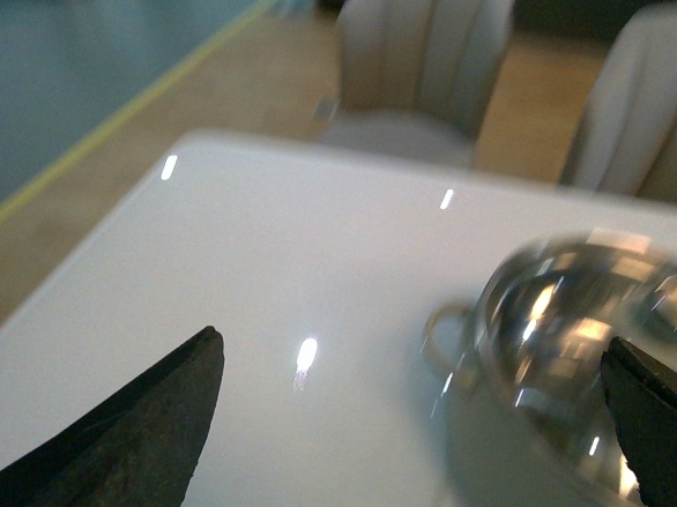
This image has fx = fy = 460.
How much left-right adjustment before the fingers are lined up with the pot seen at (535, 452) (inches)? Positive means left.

-3.6

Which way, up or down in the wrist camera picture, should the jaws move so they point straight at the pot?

down

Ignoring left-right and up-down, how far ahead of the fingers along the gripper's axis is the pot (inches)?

4.0

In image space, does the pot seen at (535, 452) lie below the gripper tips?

yes

